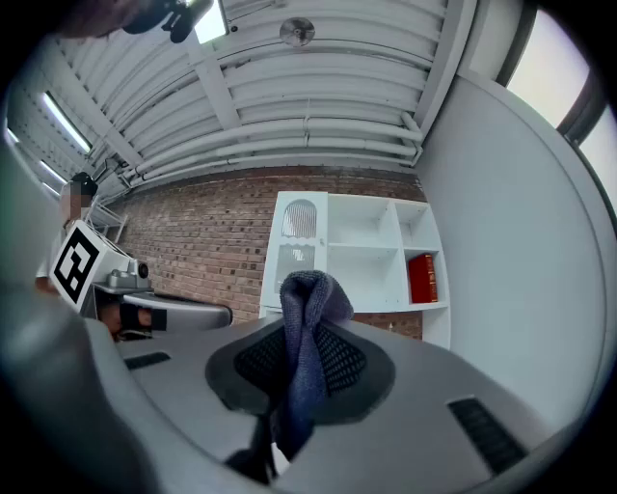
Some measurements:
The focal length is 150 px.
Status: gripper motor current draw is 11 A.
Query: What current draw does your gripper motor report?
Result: 11 A
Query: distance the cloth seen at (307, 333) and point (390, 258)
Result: approx. 84.6 cm
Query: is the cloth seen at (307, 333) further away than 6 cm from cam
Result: yes
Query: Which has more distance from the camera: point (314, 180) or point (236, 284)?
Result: point (314, 180)
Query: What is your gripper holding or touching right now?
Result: It is holding a dark bluish-purple cloth.
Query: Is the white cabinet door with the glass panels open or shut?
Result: It looks shut.
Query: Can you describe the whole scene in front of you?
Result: I see a room with a brick wall, a white ceiling with exposed pipes, and a white shelf unit standing against the wall. A dark bluish cloth is at my gripper in the foreground, and a plain pale wall with windows above it is on the right. On the left there is a person near a device with a black-and-white square marker on it.
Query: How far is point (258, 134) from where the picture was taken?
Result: approx. 114.6 cm
